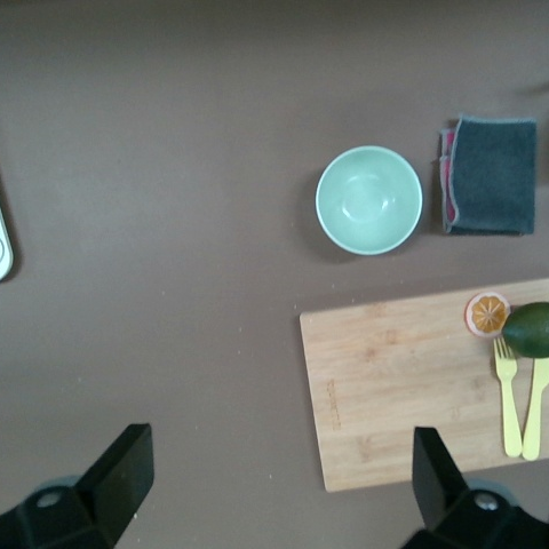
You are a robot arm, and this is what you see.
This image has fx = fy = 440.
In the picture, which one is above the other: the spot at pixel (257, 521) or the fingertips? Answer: The fingertips
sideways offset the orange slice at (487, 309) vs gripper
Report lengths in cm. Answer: Right: 22.8 cm
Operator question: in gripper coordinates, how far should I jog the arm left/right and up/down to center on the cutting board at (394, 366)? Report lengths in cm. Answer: Right: 11.3 cm, down: 10.0 cm
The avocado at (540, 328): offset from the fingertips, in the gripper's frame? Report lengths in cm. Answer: Right: 26.9 cm, down: 3.9 cm, forward: 33.3 cm
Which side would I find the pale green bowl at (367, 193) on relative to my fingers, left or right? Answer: Right
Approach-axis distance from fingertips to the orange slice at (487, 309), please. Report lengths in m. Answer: Approx. 0.385 m
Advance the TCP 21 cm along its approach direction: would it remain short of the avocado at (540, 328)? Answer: Yep
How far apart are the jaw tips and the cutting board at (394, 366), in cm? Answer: Approx. 41.5 cm
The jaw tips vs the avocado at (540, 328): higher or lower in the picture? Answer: Lower
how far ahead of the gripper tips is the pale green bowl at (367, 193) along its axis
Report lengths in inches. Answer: Approx. 15.2 in
